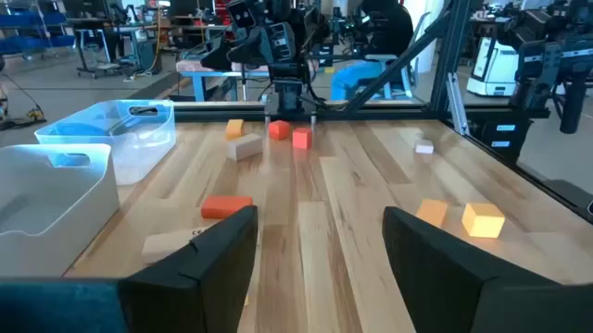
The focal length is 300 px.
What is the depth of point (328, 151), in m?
0.550
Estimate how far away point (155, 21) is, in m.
3.689
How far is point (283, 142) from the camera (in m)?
0.585
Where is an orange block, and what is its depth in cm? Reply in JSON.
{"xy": [220, 206], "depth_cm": 36.8}
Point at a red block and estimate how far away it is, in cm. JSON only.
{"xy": [279, 129], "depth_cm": 58.6}
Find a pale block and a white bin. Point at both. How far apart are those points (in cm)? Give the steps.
Pale block: at (483, 220), depth ≈ 32.9 cm
White bin: at (58, 189), depth ≈ 38.6 cm
Gap in the image plane ≈ 51.7 cm
Depth gap = 38.6 - 32.9 = 5.7 cm
Straight-line distance = √(gap in the image plane² + depth gap²) = √(51.7² + 5.7²) = 52.0 cm
